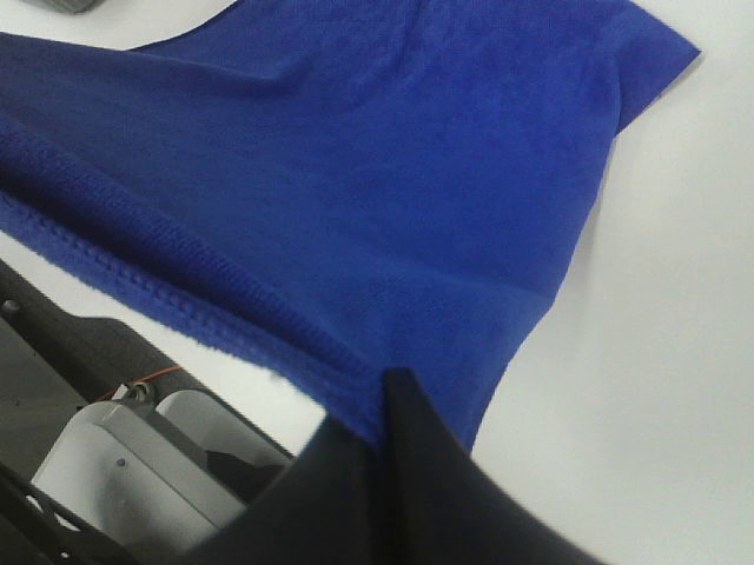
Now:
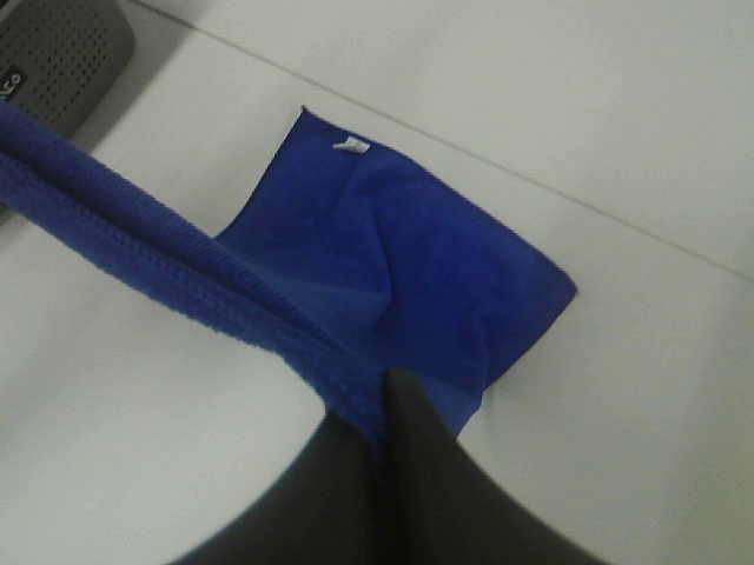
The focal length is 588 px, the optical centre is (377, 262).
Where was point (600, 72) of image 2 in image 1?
out of view
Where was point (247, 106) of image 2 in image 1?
out of view
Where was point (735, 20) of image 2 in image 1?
out of view
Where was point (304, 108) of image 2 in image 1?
out of view
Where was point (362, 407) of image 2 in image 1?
on the gripper
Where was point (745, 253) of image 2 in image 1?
out of view
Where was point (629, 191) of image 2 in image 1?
out of view
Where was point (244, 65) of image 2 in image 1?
out of view
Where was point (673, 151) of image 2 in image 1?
out of view
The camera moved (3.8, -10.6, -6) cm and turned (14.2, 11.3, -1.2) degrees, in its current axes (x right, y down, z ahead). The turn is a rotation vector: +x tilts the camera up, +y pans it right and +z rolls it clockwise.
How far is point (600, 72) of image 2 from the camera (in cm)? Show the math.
Same point in image 1: out of view, so can't triangulate
Depth by eye ≈ 62.6 cm
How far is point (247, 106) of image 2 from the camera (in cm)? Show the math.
Same point in image 1: out of view, so can't triangulate
Depth by eye ≈ 63.8 cm
